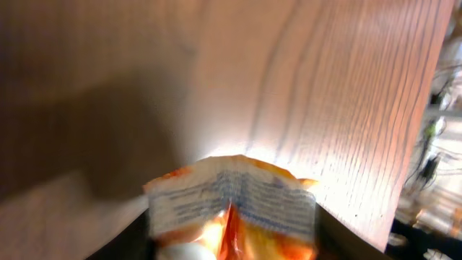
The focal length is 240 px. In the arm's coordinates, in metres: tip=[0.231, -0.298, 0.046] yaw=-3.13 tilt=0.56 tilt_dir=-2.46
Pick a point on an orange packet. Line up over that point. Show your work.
Orange packet: pixel (234, 206)
Going straight down, the gripper lands at: (228, 215)
Error right in the picture: about -0.009 m (measured in the arm's xy plane; from this camera angle, the point appears right of the landing spot)
Error up in the picture: about 0.014 m
Picture right, in the arm's axes = (cos(yaw), sin(yaw)) = (cos(-3.13), sin(-3.13)) = (-1.000, -0.012)
Picture up, in the arm's axes = (-sin(yaw), cos(yaw)) = (0.012, -1.000)
Move = error right * picture right + error up * picture up = -0.009 * (-1.000, -0.012) + 0.014 * (0.012, -1.000) = (0.009, -0.014) m
New position = tip + move = (0.231, -0.298) + (0.009, -0.014) = (0.240, -0.312) m
Length of the move = sqrt(0.009^2 + (-0.014)^2) = 0.017 m
Lined up to begin with (within 0.02 m)? 0.017 < 0.02, so yes
